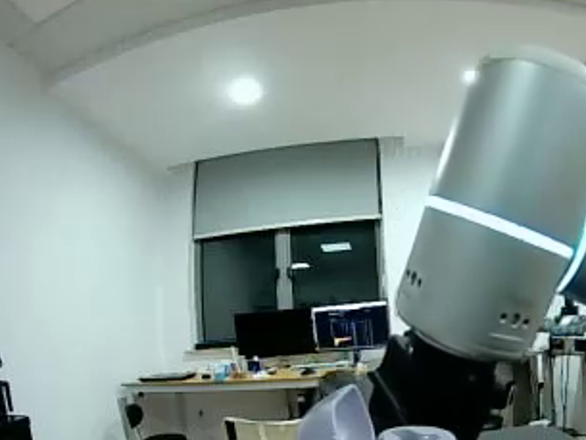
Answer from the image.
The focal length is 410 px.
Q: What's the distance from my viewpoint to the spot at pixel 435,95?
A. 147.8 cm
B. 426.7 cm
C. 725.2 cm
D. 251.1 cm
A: D. 251.1 cm
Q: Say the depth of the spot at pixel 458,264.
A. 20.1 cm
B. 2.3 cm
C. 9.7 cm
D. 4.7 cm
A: A. 20.1 cm
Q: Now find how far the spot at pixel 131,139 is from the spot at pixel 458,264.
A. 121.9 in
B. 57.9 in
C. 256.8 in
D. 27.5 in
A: A. 121.9 in
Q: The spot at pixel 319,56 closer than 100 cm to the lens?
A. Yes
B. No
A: B. No
